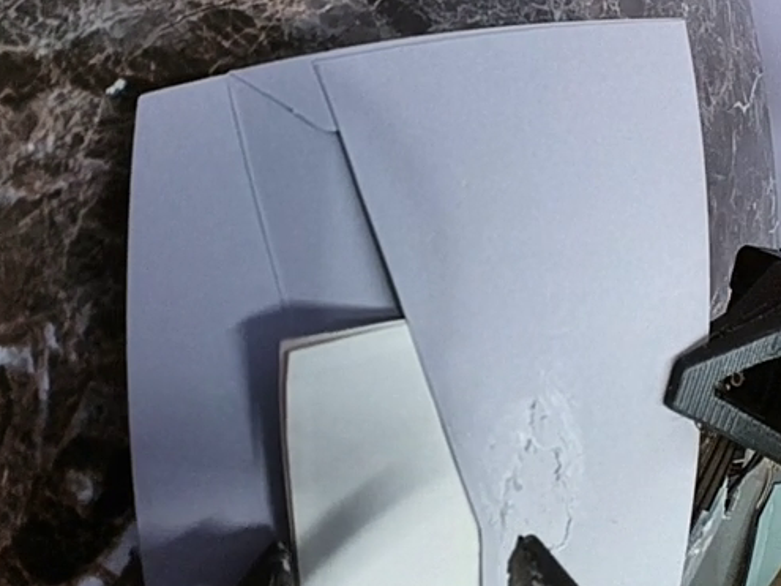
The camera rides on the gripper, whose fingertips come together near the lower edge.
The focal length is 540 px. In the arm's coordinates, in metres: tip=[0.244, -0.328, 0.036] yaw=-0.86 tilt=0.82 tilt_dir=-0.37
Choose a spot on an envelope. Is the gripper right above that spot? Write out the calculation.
Envelope: pixel (494, 188)
Where the gripper would land: (367, 543)
Gap right in the image ≈ 0.025 m
Gap up in the image ≈ 0.070 m
Image right, in the arm's axes = (cos(yaw), sin(yaw)) = (cos(-0.86), sin(-0.86)) = (0.652, -0.758)
Image up, in the arm's axes = (-sin(yaw), cos(yaw)) = (0.758, 0.652)
Move = gap right × image right + gap up × image up = 0.025 × (0.652, -0.758) + 0.070 × (0.758, 0.652) = (0.069, 0.027) m
Goal = tip + move = (0.244, -0.328) + (0.069, 0.027) = (0.313, -0.301) m
Distance to move = √(0.069² + 0.027²) = 0.074 m
Lined up (within 0.02 m)? 0.074 ≥ 0.02, so no
